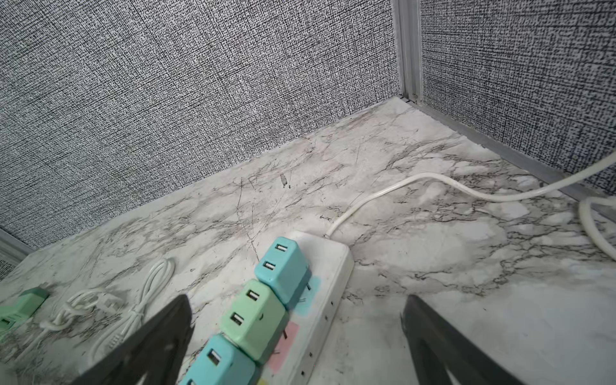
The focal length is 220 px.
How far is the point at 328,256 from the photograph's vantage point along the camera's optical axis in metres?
0.227

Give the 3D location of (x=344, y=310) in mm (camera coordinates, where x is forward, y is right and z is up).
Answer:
(211, 43, -113)

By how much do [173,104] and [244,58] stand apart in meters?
0.201

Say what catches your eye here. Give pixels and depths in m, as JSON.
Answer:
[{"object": "marble bench", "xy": [432, 260], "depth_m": 0.214}, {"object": "white power strip", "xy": [329, 266], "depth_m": 0.218}]

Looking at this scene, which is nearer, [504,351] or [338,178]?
[504,351]

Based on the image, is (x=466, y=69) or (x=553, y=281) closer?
(x=553, y=281)

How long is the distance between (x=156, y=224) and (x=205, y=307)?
1.012 feet

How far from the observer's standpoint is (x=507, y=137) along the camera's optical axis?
341 millimetres

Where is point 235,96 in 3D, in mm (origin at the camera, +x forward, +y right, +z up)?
(514, -153, 202)

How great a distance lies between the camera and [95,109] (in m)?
0.503

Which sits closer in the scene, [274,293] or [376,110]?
[274,293]

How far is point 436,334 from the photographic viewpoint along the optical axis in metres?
0.074

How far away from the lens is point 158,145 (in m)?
0.559

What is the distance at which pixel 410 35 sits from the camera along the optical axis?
1.523ft

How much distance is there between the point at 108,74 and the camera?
1.539ft

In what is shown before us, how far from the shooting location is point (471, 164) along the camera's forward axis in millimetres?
283

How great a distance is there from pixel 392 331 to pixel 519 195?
0.623 ft

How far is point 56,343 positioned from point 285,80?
0.601 metres
